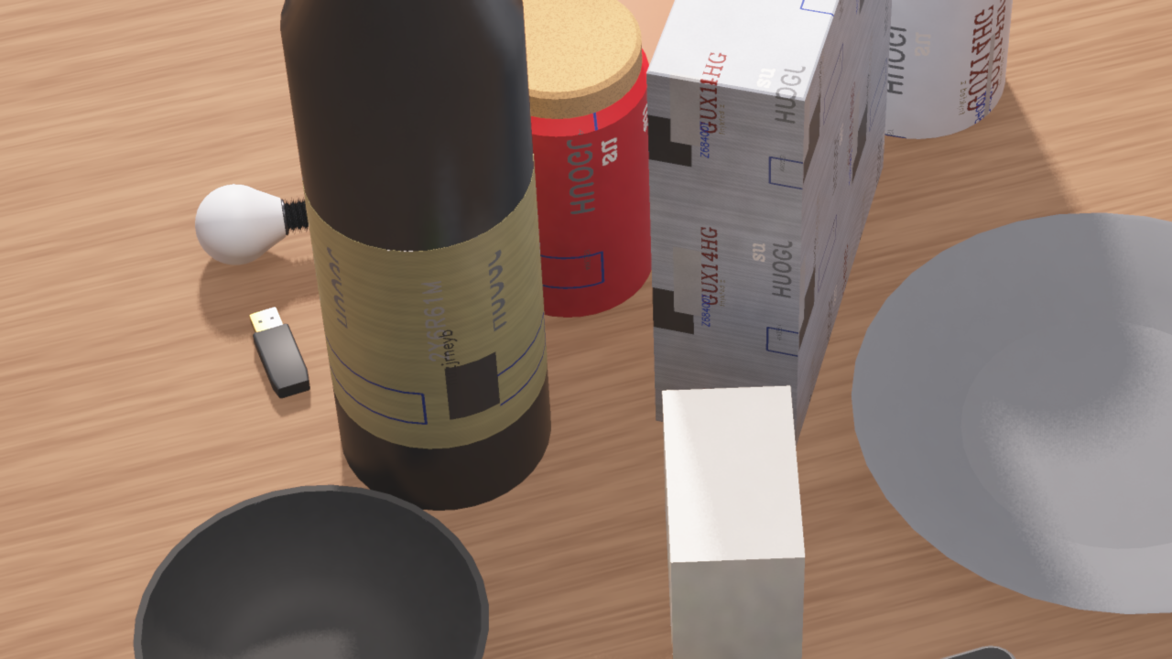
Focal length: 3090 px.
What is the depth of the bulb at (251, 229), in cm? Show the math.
Physical span ≈ 3.2 cm
Opposite edges: (251, 188), (251, 261)
Span in pixels = 261 - 188 = 73 px
Distance = focal length × physical span / span in pixels = 3090 × 3.2 / 73 = 135.5 cm
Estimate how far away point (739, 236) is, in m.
1.188
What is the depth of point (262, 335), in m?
1.315
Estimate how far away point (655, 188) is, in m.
1.181
